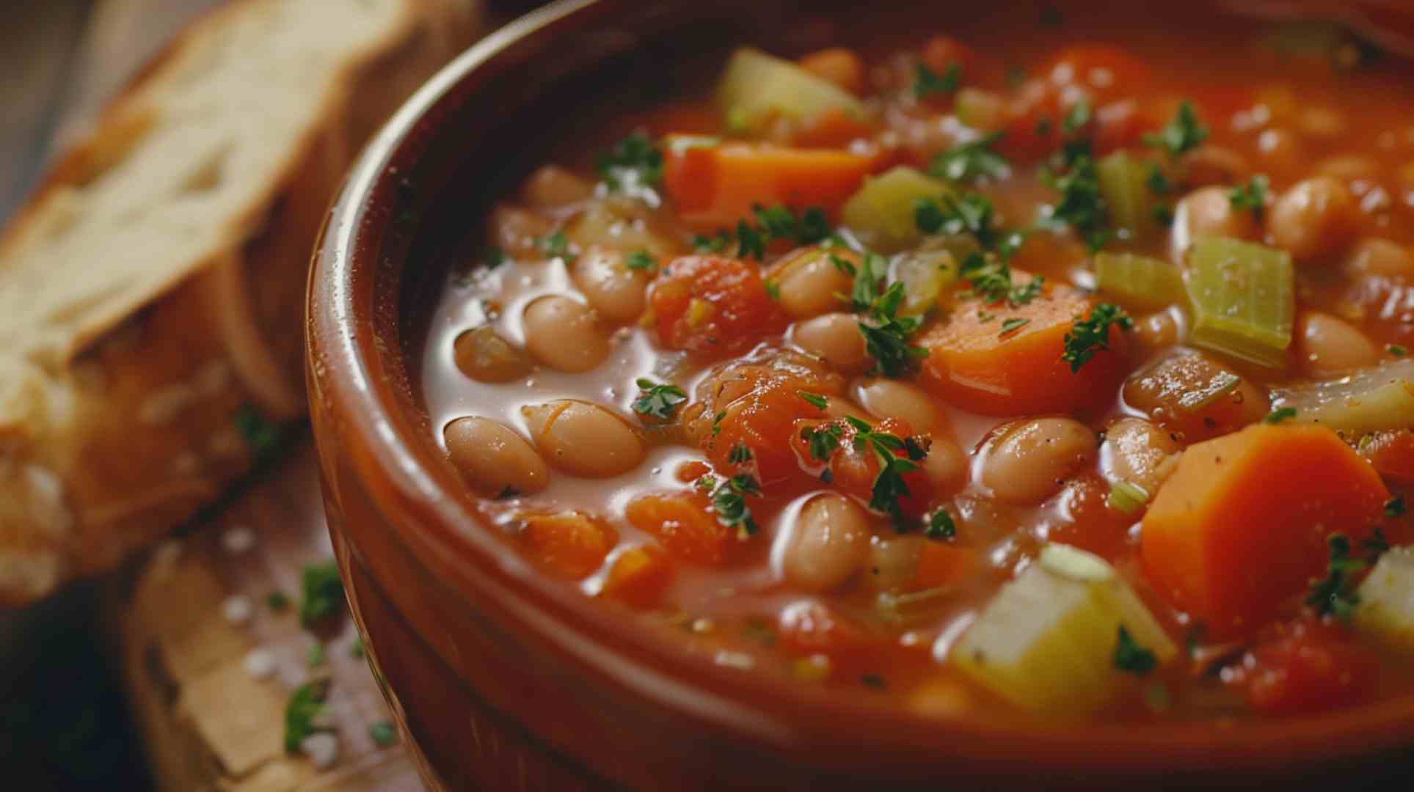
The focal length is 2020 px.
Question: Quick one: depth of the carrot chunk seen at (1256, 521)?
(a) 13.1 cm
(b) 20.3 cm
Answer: (b)

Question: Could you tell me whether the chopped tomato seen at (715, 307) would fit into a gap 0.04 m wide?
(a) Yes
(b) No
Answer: (a)

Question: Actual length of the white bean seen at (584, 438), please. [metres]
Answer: 0.014 m.

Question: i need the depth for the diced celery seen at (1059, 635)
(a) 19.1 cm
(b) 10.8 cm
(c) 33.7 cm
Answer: (a)

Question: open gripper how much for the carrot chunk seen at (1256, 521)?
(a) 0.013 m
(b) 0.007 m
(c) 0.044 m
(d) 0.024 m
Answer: (d)

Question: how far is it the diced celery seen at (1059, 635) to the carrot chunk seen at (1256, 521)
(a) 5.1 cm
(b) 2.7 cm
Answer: (b)

